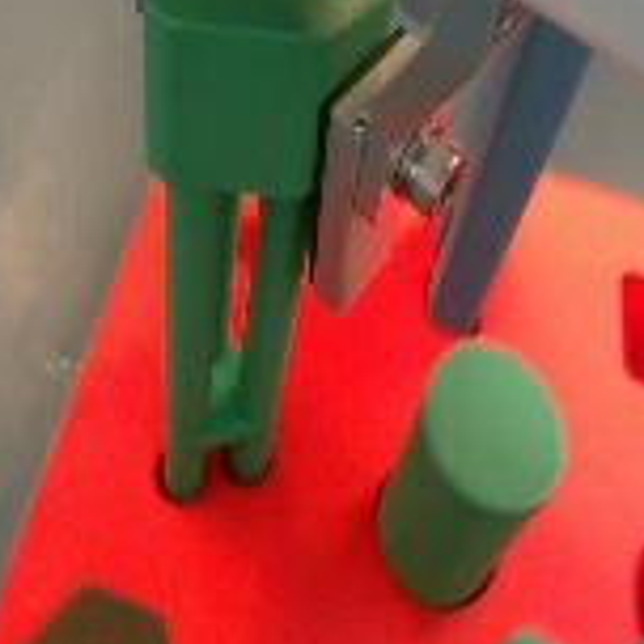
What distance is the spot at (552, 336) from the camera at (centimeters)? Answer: 23.0
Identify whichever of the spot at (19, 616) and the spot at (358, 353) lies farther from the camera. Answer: spot at (358, 353)
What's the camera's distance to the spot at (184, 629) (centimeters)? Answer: 17.0
